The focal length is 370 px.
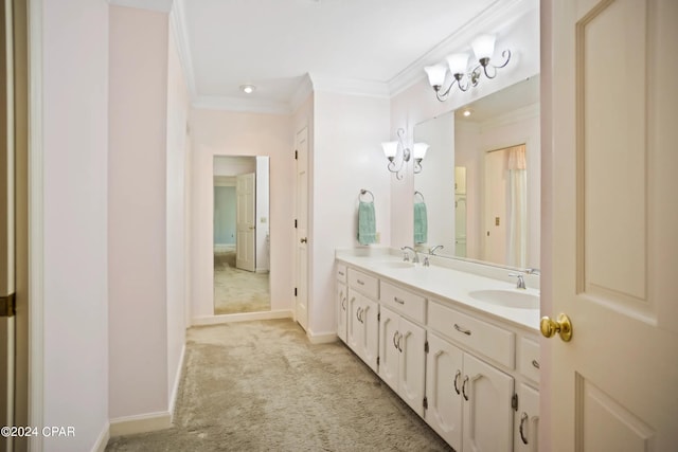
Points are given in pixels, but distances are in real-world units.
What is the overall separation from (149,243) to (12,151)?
38.8 inches

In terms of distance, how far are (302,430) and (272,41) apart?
2599 mm

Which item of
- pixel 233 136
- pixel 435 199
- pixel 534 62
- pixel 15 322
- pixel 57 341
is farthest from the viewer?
pixel 233 136

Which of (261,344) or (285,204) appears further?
(285,204)

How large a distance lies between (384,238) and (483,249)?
131 cm

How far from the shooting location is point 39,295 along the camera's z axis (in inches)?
48.6

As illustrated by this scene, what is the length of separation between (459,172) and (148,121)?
2013mm

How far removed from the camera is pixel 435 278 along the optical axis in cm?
231

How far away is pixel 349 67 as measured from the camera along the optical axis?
10.4 feet

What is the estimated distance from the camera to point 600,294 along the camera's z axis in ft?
2.55

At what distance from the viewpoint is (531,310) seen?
1.56 metres

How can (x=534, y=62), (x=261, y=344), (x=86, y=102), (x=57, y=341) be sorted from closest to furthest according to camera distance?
(x=57, y=341)
(x=86, y=102)
(x=534, y=62)
(x=261, y=344)

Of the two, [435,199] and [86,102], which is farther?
[435,199]

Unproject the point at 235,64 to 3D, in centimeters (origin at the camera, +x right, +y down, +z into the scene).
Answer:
(-87, -137, 312)

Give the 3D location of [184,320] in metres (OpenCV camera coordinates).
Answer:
(-1.50, 0.92, 3.59)

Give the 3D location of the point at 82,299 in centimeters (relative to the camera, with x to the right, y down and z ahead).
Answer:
(-114, 33, 165)

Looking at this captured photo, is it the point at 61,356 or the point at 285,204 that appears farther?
the point at 285,204

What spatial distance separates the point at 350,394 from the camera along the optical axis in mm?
2467

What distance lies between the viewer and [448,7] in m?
2.23

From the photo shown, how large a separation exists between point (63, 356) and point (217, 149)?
9.64 ft

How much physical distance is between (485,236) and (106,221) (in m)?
2.23

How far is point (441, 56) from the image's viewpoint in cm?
279

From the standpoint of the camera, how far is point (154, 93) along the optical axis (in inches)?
81.6
